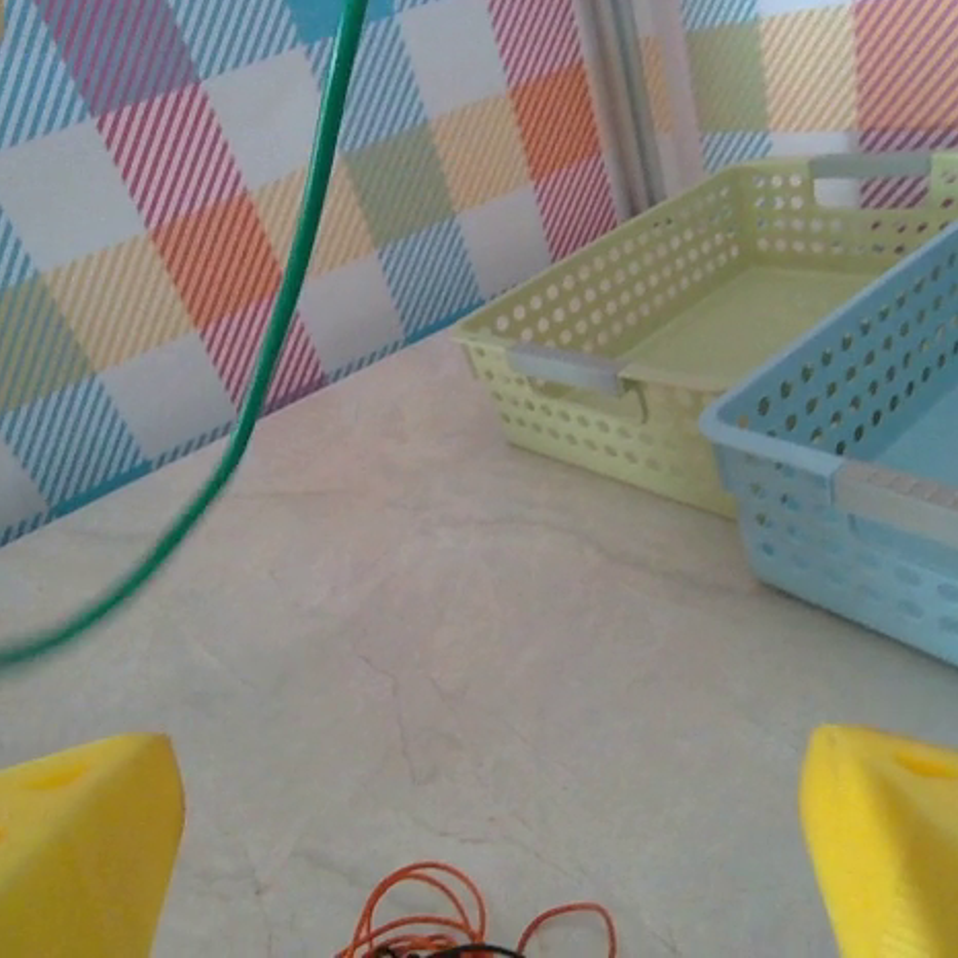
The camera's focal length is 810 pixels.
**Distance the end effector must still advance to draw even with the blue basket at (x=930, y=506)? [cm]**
13.6 centimeters

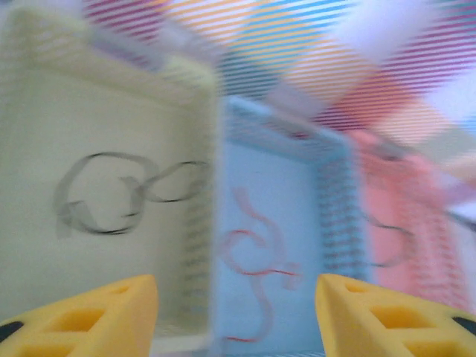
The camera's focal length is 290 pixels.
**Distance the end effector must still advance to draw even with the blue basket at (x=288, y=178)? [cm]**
34.0 centimeters

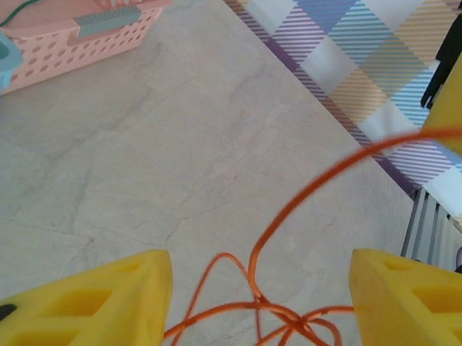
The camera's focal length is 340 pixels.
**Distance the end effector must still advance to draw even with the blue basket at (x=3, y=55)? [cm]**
17.3 centimeters

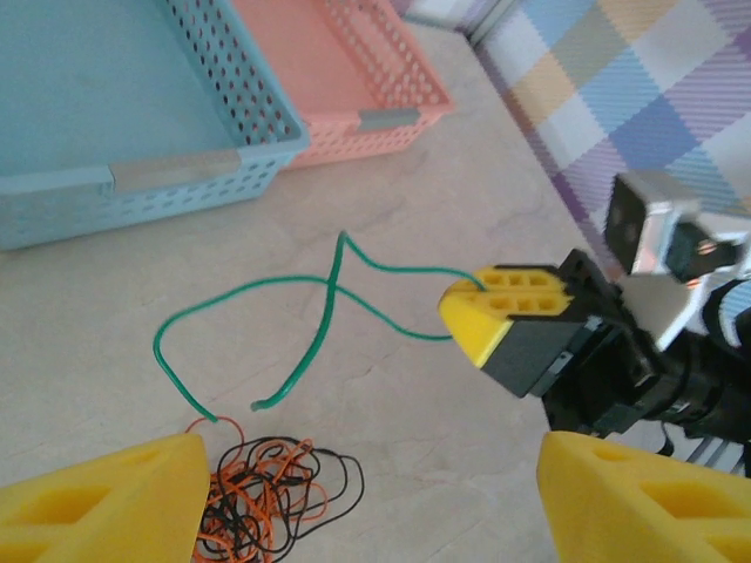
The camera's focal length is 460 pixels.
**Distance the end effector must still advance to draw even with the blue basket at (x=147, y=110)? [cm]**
33.2 centimeters

